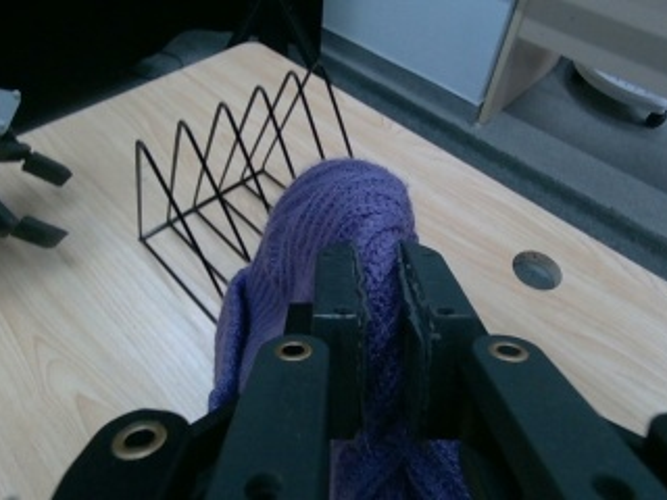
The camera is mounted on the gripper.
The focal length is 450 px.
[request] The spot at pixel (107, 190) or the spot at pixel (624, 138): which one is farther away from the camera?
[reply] The spot at pixel (624, 138)
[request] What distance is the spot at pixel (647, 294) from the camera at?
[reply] ~44 cm
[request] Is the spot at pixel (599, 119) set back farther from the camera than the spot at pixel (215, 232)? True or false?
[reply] True
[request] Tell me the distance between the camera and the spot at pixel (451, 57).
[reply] ~149 cm
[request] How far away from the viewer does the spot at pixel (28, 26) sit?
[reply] ~128 cm
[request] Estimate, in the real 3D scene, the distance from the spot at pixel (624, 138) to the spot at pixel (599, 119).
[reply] ~12 cm
